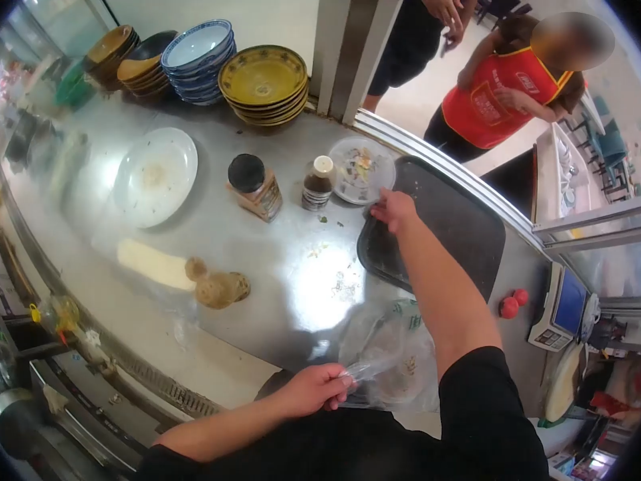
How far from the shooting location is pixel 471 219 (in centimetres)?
62.1

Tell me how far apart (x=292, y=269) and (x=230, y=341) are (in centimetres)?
24.0

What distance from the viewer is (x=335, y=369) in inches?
13.54

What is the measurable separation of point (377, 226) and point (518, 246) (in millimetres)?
543

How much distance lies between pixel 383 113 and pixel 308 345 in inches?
54.04

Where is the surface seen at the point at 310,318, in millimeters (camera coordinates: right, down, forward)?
(-24, 186, 568)

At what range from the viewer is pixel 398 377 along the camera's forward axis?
490mm

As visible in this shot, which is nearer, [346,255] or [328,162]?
[328,162]

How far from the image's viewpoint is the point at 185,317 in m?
0.51

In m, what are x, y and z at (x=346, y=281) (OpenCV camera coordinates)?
(0.063, 0.099, 0.590)

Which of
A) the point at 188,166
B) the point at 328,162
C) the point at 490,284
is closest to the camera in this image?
the point at 328,162

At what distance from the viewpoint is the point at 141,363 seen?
115.4cm

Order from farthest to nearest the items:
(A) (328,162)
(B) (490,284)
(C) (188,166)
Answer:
(B) (490,284) → (C) (188,166) → (A) (328,162)

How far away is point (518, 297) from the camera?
60.1 centimetres

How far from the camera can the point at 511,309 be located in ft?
1.87

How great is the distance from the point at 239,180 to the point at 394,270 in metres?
0.42

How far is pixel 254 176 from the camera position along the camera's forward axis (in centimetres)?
39.8

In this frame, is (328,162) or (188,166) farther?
(188,166)

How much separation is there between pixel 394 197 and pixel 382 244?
0.15m

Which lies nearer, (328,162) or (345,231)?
(328,162)

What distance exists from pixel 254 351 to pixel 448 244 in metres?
0.59

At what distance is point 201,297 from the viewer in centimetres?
33.5

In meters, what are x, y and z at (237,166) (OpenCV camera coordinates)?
(-0.137, -0.122, 0.379)
